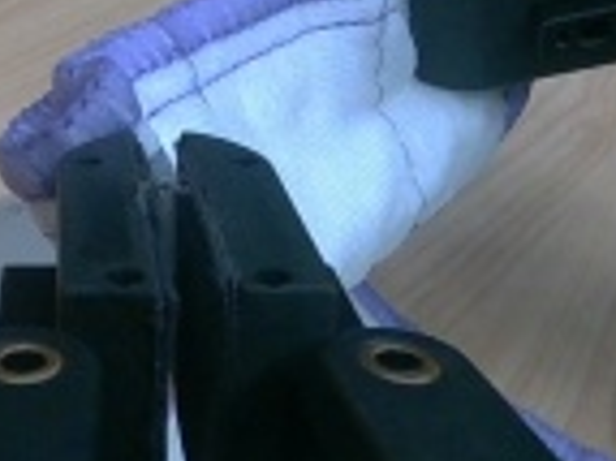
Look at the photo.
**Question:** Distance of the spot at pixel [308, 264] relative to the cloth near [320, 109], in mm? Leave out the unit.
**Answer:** 69

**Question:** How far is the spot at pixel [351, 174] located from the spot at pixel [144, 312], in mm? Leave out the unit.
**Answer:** 77

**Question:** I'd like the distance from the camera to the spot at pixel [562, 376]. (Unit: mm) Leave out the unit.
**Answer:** 270

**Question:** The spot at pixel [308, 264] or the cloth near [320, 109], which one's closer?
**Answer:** spot at pixel [308, 264]

